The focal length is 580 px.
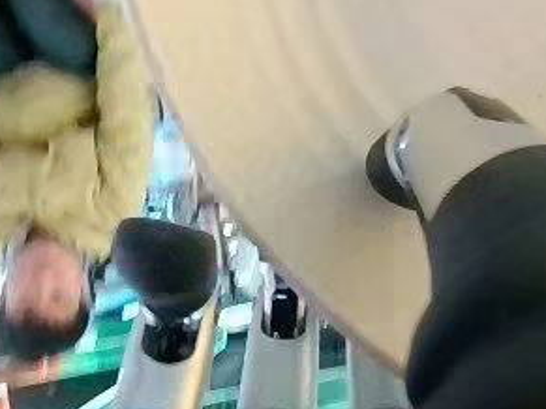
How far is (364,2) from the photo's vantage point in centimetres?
13.0

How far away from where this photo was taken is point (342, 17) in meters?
0.129

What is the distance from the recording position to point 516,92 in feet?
0.437

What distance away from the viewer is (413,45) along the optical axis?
0.436 ft

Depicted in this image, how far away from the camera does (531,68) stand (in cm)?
13.3
